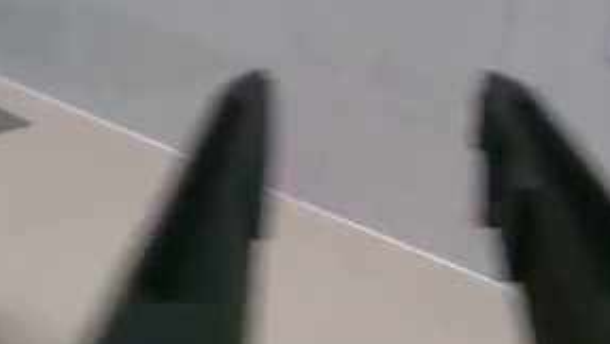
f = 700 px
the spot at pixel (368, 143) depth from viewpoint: 0.773 meters.
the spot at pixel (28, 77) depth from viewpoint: 0.989 meters.
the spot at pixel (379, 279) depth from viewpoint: 0.672 meters.
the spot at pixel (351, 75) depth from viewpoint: 0.773 meters.
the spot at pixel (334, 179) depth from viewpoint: 0.808 meters.
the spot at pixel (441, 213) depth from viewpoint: 0.732 meters.
